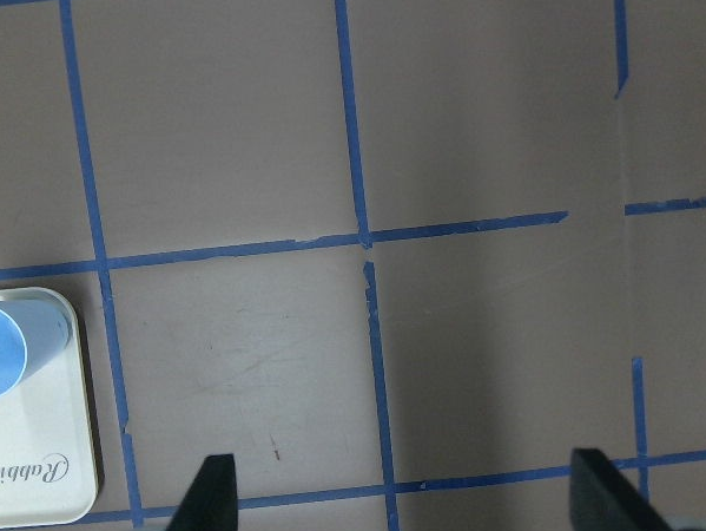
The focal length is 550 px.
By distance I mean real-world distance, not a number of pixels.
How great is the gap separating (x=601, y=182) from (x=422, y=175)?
0.162 m

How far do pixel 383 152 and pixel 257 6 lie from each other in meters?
0.167

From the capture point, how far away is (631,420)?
51.2 cm

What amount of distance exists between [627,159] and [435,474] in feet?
1.115

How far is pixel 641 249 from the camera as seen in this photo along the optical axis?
497mm

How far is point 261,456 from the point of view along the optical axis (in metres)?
0.516

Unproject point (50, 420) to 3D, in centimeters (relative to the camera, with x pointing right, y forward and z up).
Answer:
(-28.2, 51.0, -14.4)

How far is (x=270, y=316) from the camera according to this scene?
504mm

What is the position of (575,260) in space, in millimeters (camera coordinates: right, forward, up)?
(204, 498, 5)

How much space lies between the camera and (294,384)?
51.0 cm

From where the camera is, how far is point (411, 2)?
477 mm

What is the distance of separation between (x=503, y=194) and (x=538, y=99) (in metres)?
0.088

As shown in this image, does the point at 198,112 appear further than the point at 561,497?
No

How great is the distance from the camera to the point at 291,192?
493 mm

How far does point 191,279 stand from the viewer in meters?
0.500

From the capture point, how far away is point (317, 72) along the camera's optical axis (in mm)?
483

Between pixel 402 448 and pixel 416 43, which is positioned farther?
pixel 402 448

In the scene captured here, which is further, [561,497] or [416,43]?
[561,497]

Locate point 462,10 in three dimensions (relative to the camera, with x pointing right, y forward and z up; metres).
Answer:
(0.096, 0.478, 0.223)

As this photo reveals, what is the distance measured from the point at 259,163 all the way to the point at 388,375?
0.227 meters

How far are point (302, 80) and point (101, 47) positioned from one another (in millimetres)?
178
